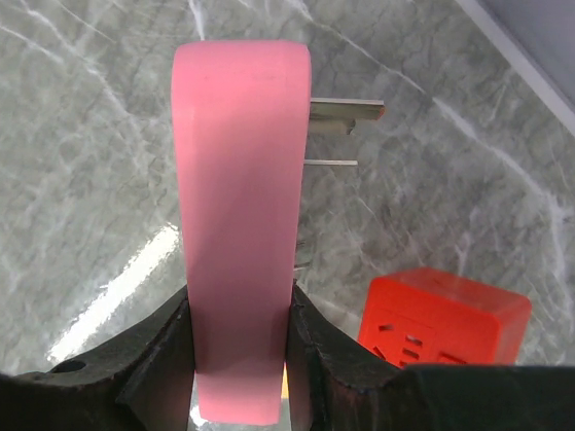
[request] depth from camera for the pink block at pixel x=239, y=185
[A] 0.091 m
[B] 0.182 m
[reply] A
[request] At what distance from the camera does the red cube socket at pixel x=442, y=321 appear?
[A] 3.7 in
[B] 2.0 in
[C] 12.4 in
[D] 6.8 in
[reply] D
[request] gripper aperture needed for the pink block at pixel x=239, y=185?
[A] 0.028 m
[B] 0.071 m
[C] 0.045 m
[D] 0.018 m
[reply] A
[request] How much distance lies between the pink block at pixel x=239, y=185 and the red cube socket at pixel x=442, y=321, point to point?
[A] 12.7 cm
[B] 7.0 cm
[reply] A
